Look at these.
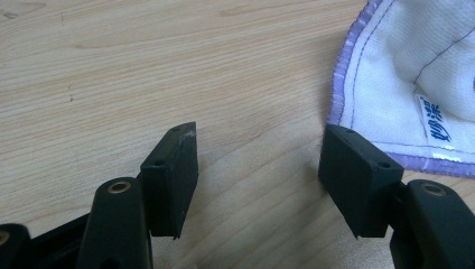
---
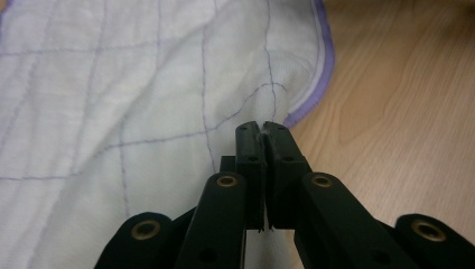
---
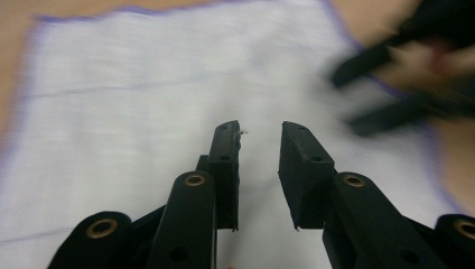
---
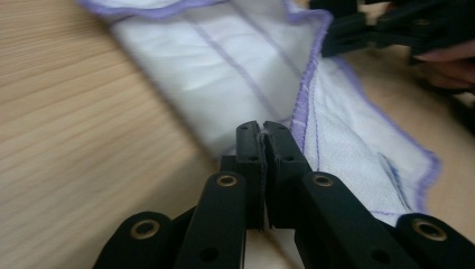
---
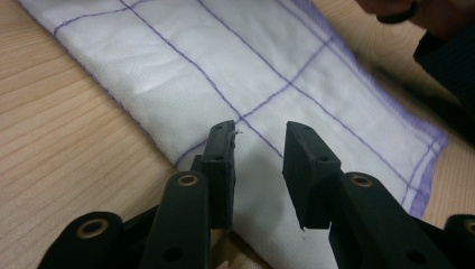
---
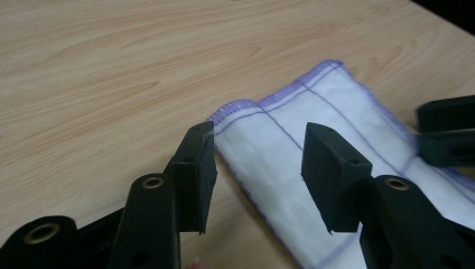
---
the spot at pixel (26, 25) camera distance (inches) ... 7.4
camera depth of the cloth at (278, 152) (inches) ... 5.4
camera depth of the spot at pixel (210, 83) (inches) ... 7.2
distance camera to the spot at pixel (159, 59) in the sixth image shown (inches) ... 7.4
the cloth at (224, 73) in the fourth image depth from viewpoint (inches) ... 4.8
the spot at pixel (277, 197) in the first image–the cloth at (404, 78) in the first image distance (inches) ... 3.5
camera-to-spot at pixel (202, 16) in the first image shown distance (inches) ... 6.3
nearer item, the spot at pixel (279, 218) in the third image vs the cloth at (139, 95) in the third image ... spot at pixel (279, 218) in the third image
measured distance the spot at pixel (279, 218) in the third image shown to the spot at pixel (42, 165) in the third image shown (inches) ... 5.8
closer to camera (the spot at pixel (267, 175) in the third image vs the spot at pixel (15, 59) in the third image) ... spot at pixel (267, 175) in the third image
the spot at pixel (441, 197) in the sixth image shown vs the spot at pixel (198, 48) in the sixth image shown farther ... spot at pixel (198, 48) in the sixth image shown
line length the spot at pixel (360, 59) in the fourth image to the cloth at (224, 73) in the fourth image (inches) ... 5.8
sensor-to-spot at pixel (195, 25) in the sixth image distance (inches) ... 8.8
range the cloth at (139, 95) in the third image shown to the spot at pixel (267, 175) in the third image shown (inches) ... 4.3
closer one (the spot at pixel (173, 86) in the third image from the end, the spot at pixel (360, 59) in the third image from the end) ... spot at pixel (173, 86) in the third image from the end
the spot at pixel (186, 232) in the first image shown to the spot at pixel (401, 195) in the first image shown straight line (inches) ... 2.9
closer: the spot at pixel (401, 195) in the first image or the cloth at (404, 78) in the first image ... spot at pixel (401, 195) in the first image
